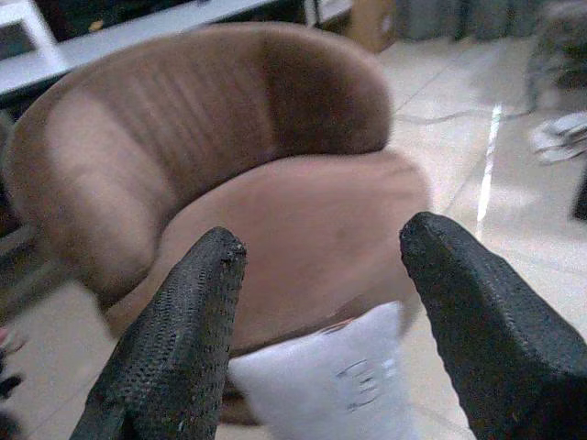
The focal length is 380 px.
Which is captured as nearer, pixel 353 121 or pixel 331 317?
pixel 331 317

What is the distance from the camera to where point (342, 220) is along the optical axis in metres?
0.734

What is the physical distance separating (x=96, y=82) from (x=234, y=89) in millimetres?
310

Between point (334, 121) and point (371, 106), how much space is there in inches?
3.84

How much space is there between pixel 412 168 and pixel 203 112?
0.520 metres

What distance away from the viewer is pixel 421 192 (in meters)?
0.824

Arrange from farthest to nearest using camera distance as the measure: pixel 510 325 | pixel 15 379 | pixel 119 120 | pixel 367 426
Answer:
pixel 15 379 → pixel 119 120 → pixel 367 426 → pixel 510 325

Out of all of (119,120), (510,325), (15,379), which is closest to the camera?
(510,325)

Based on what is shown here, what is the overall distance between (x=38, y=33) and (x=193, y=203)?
0.847 m

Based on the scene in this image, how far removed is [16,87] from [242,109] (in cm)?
51.3

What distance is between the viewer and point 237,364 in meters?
0.572

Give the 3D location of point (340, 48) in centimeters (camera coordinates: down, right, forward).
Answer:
(-41.0, 10.2, 90.3)

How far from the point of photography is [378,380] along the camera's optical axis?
565 millimetres

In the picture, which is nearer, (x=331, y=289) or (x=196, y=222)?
(x=331, y=289)

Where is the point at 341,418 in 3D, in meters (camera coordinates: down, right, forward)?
(0.298, 0.064, 0.558)

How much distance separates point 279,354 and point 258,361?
0.034 metres

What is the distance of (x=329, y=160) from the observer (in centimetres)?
94.8

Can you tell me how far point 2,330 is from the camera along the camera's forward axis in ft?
3.687

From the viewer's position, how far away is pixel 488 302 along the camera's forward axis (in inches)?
2.60

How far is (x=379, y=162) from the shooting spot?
91.1cm

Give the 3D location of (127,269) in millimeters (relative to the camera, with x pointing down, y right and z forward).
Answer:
(96, -319, 702)

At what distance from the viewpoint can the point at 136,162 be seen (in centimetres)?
81.4

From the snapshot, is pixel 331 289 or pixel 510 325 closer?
pixel 510 325
